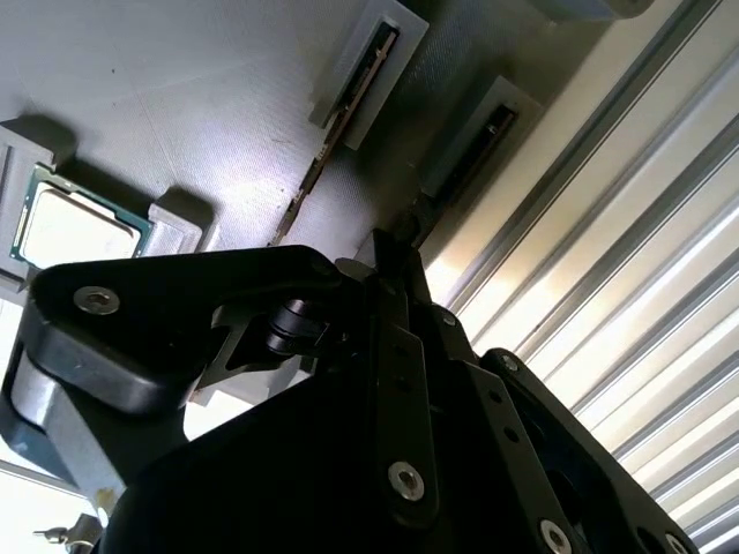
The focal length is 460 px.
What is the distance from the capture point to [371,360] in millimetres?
86

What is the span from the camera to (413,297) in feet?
0.42

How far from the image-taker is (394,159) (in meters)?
0.15

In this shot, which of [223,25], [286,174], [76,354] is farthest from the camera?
[286,174]

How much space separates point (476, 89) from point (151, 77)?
0.10 meters

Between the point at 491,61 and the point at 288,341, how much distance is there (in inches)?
3.87

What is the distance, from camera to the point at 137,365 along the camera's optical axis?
68mm

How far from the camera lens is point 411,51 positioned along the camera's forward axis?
111 millimetres

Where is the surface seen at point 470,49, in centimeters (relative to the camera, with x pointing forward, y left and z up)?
(13.0, -2.9, 6.5)

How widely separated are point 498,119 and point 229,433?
0.10 metres

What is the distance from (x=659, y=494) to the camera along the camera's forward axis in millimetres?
234

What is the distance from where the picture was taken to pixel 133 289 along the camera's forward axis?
0.08 metres

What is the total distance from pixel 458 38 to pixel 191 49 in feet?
0.25

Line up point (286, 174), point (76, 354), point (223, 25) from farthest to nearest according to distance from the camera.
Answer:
point (286, 174), point (223, 25), point (76, 354)

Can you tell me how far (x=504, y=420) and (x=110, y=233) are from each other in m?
0.13

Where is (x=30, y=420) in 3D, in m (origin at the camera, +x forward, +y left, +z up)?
(0.073, 0.054, -0.023)

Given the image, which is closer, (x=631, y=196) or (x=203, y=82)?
(x=203, y=82)

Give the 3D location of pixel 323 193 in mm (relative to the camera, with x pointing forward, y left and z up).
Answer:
(150, 15, 27)

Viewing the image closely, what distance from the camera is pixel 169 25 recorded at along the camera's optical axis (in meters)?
0.13

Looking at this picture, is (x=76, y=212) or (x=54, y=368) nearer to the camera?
(x=54, y=368)

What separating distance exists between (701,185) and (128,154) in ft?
0.63

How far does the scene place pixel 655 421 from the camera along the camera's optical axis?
20.9 cm

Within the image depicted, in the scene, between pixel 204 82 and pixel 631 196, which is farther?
pixel 631 196
